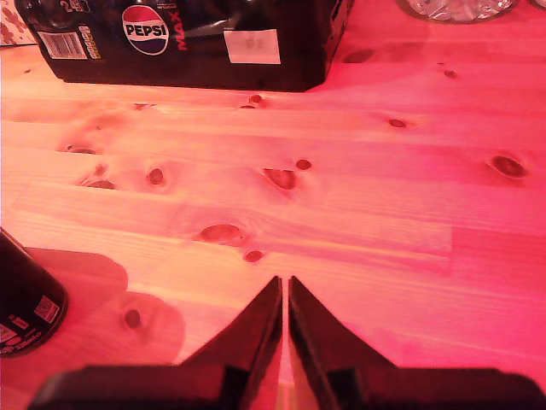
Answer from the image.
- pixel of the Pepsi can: <21, 300>
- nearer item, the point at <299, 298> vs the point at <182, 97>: the point at <299, 298>
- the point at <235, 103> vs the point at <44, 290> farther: the point at <235, 103>
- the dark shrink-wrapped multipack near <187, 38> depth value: 441 mm
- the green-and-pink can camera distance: not in view
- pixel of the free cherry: not in this picture
